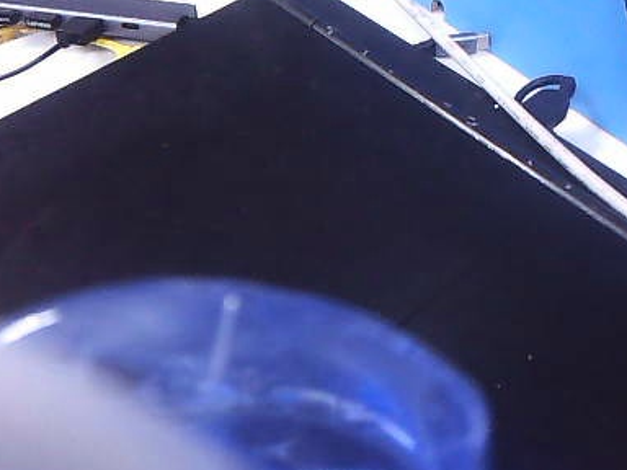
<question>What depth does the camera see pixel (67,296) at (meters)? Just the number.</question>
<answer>0.250</answer>
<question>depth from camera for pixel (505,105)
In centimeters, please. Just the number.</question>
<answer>30.0</answer>
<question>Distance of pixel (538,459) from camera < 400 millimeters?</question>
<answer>Yes.</answer>
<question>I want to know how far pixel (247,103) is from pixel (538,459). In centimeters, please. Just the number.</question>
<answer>17.7</answer>
